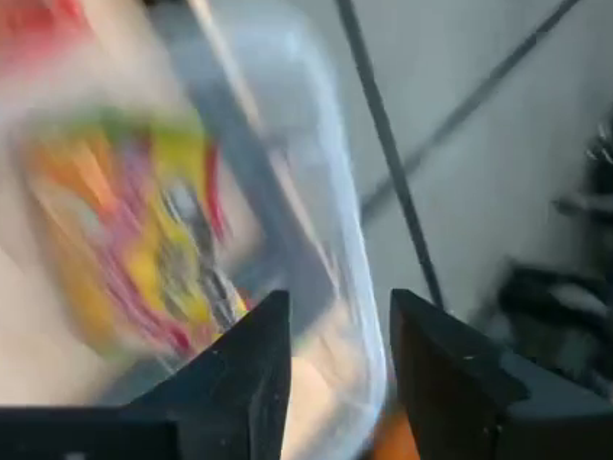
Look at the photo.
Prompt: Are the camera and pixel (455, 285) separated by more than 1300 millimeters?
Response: Yep

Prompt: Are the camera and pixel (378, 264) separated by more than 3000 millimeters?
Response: Nope

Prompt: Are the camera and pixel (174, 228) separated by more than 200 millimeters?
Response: Yep

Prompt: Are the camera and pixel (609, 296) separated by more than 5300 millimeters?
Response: Nope

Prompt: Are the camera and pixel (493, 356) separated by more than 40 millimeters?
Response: Yep

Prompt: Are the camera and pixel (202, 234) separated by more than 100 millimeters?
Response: Yep

